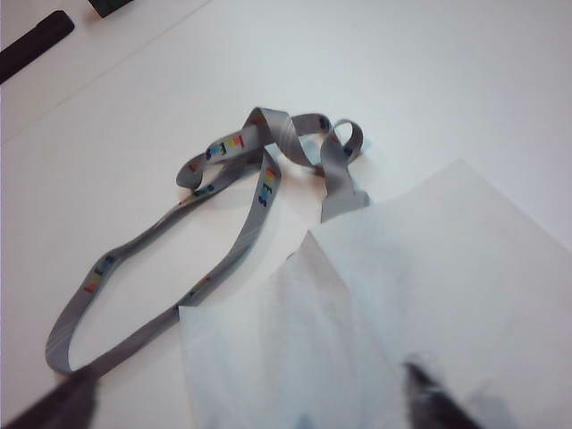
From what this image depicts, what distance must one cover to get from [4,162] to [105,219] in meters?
0.202

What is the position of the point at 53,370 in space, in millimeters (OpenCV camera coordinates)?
(-145, 96, 248)

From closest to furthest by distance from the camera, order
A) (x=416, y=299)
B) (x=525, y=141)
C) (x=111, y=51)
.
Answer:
(x=416, y=299)
(x=525, y=141)
(x=111, y=51)

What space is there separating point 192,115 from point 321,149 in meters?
0.159

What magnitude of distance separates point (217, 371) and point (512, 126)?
0.208 meters

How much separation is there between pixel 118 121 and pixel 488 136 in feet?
1.047

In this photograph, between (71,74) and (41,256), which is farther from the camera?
(71,74)

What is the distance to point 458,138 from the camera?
23.7 cm

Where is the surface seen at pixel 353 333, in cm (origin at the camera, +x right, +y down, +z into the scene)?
(2.9, 5.6, 19.0)

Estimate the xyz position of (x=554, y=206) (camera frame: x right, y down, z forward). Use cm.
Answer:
(12.6, -0.3, 19.5)

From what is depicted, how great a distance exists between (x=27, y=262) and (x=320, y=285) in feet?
0.801

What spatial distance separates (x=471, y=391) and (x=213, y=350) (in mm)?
125

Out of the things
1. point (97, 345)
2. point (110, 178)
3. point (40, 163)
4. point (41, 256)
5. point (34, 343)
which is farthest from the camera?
point (40, 163)

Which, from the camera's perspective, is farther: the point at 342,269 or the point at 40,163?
the point at 40,163

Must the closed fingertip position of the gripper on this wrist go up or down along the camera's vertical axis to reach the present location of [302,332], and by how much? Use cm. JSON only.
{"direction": "down", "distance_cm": 2.2}

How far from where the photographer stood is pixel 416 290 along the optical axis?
0.638 ft

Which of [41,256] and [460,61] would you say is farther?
[41,256]

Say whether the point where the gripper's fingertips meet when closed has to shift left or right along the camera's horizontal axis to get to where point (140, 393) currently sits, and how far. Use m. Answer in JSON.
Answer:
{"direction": "left", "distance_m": 0.071}

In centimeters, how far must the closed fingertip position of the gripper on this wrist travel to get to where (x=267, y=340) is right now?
11.4

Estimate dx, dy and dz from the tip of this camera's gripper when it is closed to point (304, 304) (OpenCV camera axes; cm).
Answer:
(1.6, 0.9, 11.2)

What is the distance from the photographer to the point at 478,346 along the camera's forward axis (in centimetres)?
17.4

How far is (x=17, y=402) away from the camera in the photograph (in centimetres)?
24.4

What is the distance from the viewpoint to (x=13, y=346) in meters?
0.271

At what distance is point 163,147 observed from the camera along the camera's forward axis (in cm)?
33.7

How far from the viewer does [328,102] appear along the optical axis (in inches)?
11.64

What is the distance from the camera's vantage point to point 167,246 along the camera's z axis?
0.271m

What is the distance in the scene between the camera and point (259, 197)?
251 millimetres
